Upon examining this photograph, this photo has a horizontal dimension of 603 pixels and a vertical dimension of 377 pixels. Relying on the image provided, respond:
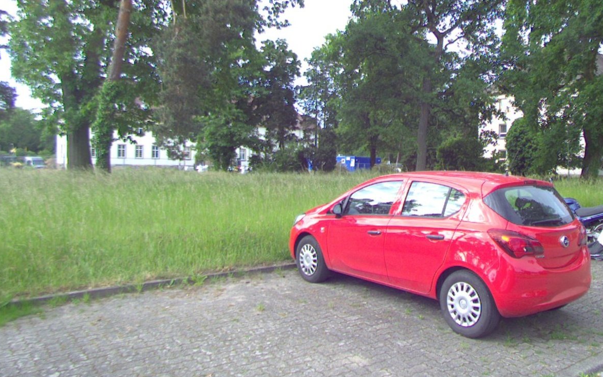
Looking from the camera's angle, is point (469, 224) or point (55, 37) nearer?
point (469, 224)

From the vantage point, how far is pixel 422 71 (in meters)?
24.8

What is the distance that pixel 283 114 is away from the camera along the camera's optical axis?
52838 millimetres

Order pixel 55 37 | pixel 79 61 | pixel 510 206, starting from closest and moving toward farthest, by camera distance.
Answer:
pixel 510 206
pixel 55 37
pixel 79 61

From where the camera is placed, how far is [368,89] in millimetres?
28306

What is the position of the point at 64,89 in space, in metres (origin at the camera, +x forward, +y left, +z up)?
(27.51, 12.11, 4.95)

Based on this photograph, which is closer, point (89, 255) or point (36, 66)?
point (89, 255)

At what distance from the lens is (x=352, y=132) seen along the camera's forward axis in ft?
171

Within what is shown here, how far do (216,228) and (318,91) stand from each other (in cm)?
4610

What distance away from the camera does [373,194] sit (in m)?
5.88

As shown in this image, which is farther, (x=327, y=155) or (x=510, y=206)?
(x=327, y=155)

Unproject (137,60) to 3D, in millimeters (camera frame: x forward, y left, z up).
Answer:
(25784, 7980, 6062)

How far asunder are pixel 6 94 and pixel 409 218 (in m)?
39.9

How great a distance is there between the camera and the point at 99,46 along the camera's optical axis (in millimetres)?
25444

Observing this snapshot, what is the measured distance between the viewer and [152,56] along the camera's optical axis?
25328mm

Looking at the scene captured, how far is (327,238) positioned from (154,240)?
8.07 feet

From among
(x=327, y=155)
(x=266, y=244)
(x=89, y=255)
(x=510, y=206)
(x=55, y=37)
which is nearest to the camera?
(x=510, y=206)

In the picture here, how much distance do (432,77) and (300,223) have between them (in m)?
25.6

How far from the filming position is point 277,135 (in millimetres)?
51764

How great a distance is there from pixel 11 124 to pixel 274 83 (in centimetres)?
2397

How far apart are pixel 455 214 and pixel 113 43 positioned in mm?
21898

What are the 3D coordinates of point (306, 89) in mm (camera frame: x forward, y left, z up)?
(50212, -609, 9407)

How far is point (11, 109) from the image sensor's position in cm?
3854
